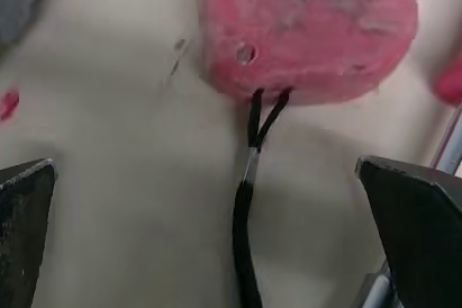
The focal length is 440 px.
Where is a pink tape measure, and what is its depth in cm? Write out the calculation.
Location: (303, 6)
Edges: (199, 10), (416, 10)
Span in the image = 416 - 199 = 217 px
Actual span ~ 6.1 cm
Depth = focal length * actual span / span in the image = 440 * 6.1 / 217 = 12.4 cm
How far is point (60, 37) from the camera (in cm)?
13.6
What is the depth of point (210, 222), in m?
0.111
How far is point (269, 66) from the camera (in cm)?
11.2
